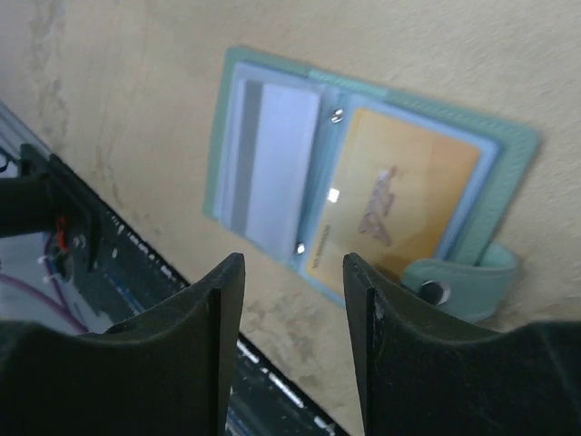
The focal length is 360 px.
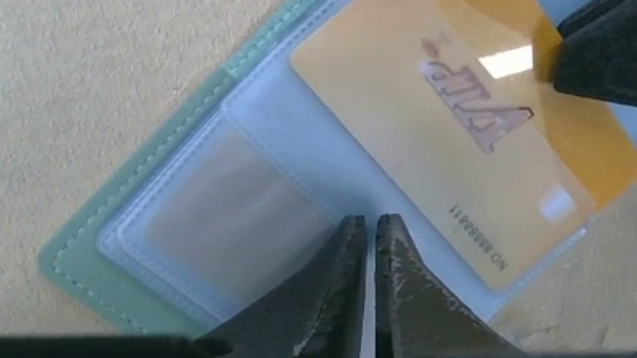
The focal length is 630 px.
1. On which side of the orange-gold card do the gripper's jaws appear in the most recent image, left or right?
left
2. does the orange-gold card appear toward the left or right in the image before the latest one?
right
